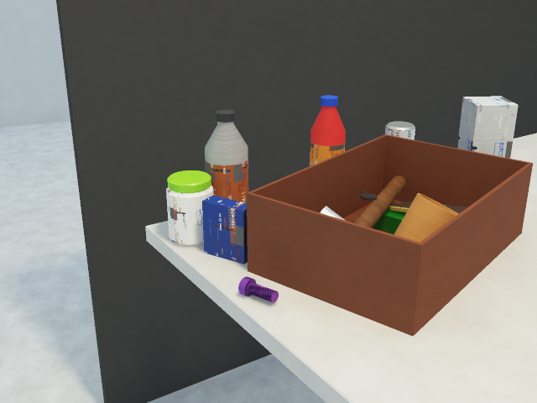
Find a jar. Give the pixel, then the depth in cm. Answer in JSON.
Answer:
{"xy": [187, 206], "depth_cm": 94.6}

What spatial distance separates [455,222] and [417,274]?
9.6 cm

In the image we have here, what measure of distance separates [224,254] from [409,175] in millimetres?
386

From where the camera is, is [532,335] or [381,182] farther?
[381,182]

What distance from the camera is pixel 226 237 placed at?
92.2 cm

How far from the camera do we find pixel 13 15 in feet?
12.626

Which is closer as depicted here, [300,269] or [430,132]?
[300,269]

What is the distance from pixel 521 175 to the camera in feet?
3.100

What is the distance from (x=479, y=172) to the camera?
103.3cm

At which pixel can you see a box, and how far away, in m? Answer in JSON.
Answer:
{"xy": [225, 228], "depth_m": 0.918}

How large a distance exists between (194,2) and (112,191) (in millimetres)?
436

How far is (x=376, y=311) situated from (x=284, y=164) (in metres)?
0.845

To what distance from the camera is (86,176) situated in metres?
1.306

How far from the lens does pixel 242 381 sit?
5.429ft

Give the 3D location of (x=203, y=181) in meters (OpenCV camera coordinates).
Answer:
(-0.098, -0.030, 0.948)

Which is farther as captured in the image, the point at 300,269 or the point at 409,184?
the point at 409,184

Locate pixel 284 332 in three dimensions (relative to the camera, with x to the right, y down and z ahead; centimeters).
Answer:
(2.0, 15.8, 75.6)

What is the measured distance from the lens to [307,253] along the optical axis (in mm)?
818

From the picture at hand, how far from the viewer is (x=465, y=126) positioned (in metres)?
1.069
